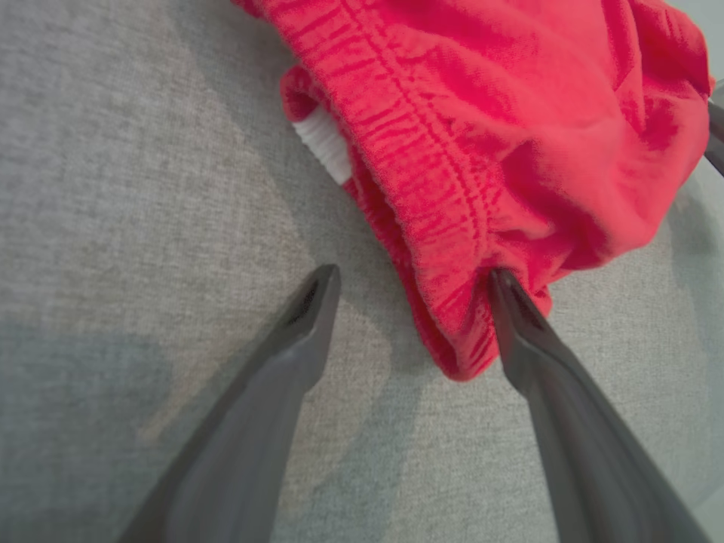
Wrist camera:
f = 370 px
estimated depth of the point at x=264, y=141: 9.7 cm.
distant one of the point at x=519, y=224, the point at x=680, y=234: The point at x=680, y=234.
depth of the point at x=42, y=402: 7.3 cm.
